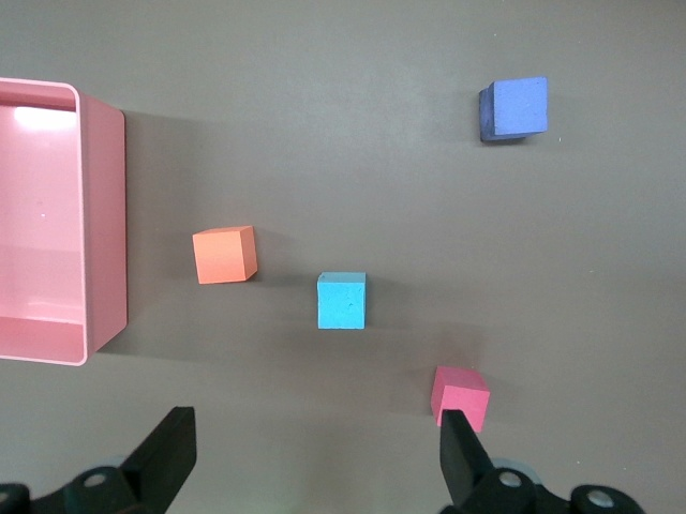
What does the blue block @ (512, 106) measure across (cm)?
~7.3 cm

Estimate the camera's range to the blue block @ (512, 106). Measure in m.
~0.462 m

